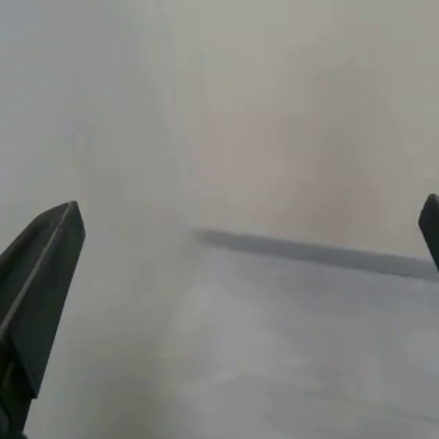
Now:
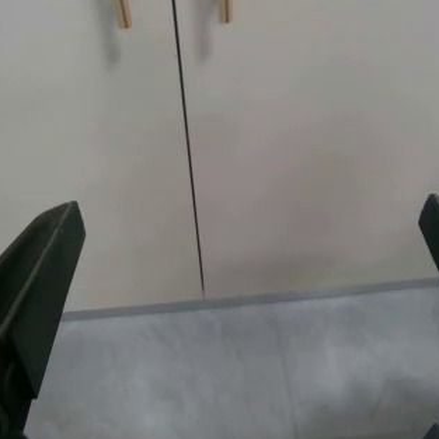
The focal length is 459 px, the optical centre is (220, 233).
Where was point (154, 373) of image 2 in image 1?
[369, 322]
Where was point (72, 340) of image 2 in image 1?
[298, 276]
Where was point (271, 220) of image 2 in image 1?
out of view
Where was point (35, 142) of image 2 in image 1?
[373, 81]
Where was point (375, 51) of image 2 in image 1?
out of view
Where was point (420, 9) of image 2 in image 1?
out of view
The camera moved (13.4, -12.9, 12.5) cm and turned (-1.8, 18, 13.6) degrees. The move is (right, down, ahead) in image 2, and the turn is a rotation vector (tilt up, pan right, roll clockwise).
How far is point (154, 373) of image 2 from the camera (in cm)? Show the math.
Match in image 1: (369, 322)
Lens distortion: small
With the camera's turn undone = (369, 322) rotated by (1.8, -18, -13.6) degrees = (235, 284)
Parallax in y = 284 - 373 = -89 px
Pixels from centre = 284 - 233 = 51 px
Depth = (focal length × move down - pixels from centre × move ahead) / parallax = (459 × (-12.9) - 51 × 12.5) / (-89) = (-5921.1 - 637.5) / (-89) = -6558.6 / (-89) = 73.7 cm
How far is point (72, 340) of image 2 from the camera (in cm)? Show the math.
Match in image 1: (298, 276)
Lens distortion: small
With the camera's turn undone = (298, 276) rotated by (1.8, -18, -13.6) degrees = (160, 259)
Parallax in x = 160 - 72 = 88 px
Pixels from centre = 160 - 220 = -60 px
Depth = (focal length × move right - pixels from centre × move ahead) / parallax = (459 × 13.4 - (-60) × 12.5) / 88 = (6150.6 - (-750)) / 88 = 6900.6 / 88 = 78.4 cm
